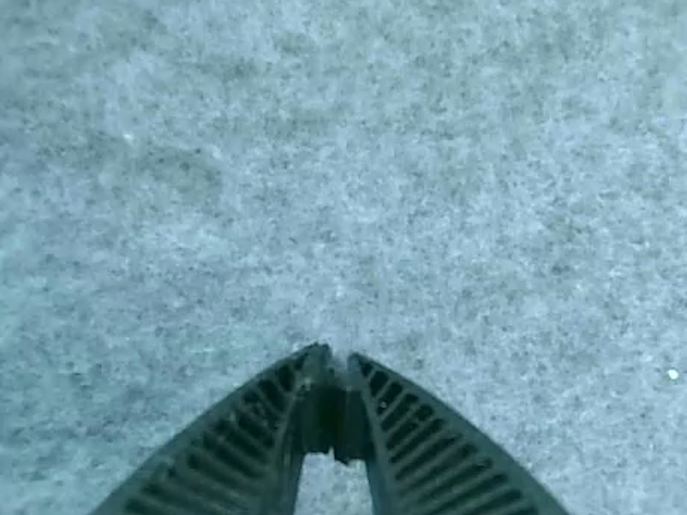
The z-distance from the camera to the spot at pixel (136, 441) is 13.9 cm.
The depth of the spot at pixel (562, 176) is 15.0 cm.
The range from the camera to the spot at pixel (433, 87) is 15.3 cm.
The spot at pixel (632, 491) sits 14.0 cm from the camera.
The distance between the camera and the spot at pixel (169, 196) comes out to 14.7 cm.
In camera coordinates, the spot at pixel (145, 360) has a depth of 14.1 cm.
